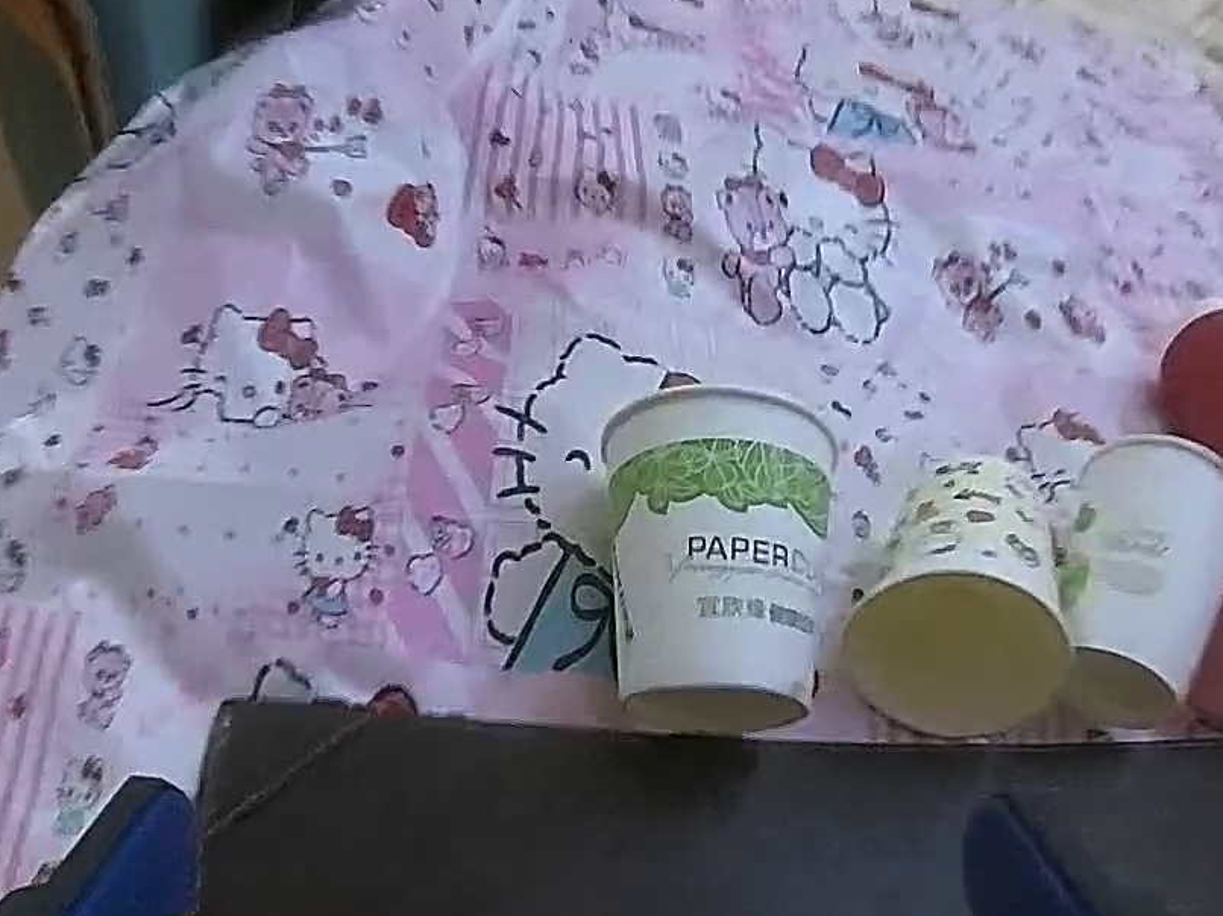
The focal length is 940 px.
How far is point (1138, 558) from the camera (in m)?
0.26
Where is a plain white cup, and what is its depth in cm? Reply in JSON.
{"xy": [1155, 586], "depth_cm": 25.6}
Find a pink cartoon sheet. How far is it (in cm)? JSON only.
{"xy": [419, 191], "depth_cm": 37.9}
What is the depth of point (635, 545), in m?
0.25
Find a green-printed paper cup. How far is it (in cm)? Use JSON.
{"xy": [719, 560], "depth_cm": 24.0}
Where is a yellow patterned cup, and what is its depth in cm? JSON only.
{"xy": [958, 598], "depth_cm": 24.7}
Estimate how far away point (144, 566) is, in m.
0.27
